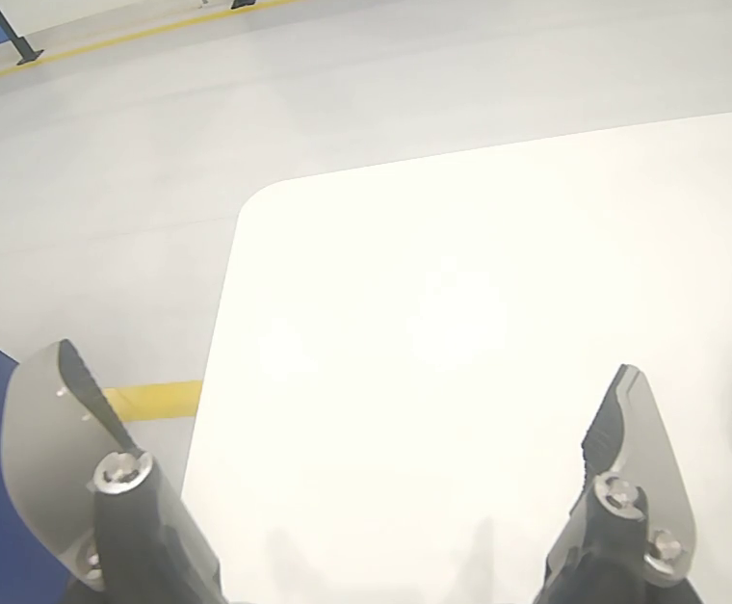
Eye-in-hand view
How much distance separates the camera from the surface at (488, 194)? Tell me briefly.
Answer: Roughly 0.470 m.
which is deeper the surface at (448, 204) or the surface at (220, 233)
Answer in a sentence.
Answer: The surface at (220, 233) is more distant.
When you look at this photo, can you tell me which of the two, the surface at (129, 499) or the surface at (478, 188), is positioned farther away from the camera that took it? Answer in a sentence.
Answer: The surface at (478, 188) is the farther one.
